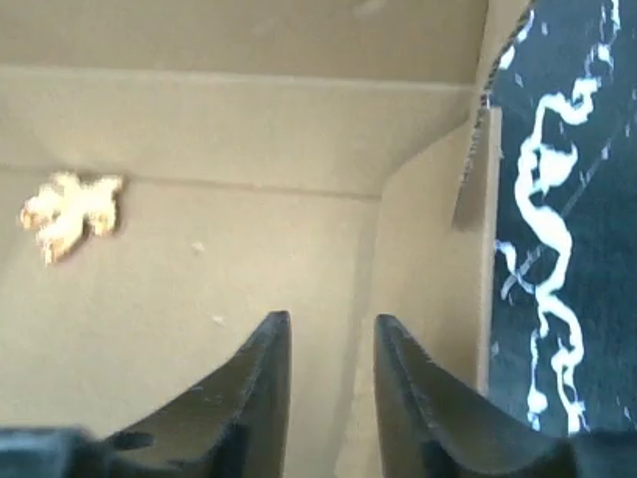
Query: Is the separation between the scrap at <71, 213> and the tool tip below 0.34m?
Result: Yes
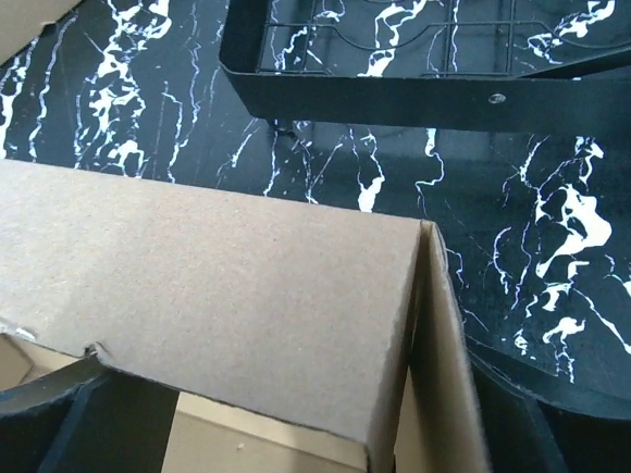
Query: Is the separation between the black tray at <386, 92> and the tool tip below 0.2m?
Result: Yes
